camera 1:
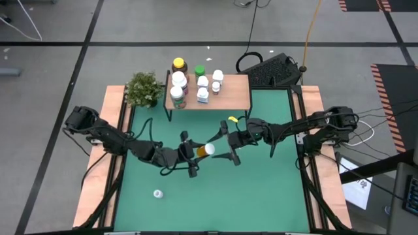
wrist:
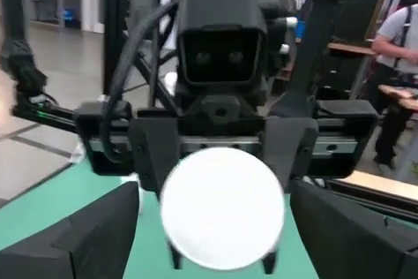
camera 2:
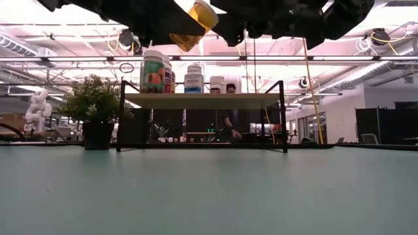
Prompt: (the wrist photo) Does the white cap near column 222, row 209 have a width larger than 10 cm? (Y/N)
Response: N

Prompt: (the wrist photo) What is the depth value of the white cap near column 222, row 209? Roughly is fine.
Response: 10 cm

